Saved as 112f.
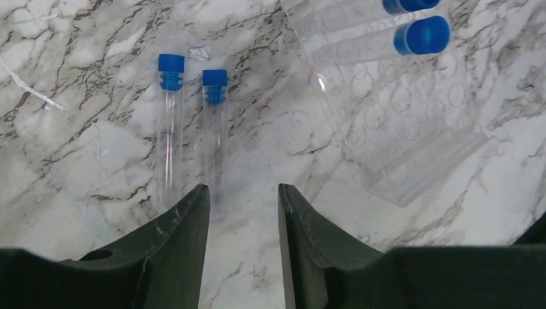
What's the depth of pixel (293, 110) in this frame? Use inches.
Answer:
It's roughly 8 inches from the lens.
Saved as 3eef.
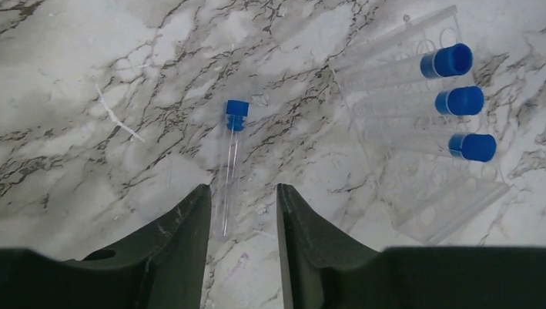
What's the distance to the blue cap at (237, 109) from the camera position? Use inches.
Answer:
Maybe 7 inches.
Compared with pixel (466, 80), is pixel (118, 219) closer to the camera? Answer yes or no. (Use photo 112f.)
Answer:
Yes.
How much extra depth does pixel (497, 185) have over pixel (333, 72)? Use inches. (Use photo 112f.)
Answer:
My estimate is 3 inches.
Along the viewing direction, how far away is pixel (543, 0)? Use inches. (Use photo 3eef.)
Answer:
It's about 11 inches away.
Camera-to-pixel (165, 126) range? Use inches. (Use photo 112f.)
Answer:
7 inches from the camera.
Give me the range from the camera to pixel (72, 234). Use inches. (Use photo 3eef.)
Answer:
7 inches, roughly.
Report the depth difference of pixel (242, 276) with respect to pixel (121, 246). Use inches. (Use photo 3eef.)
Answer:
5 inches.
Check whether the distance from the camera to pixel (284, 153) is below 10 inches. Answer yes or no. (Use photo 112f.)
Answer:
Yes.
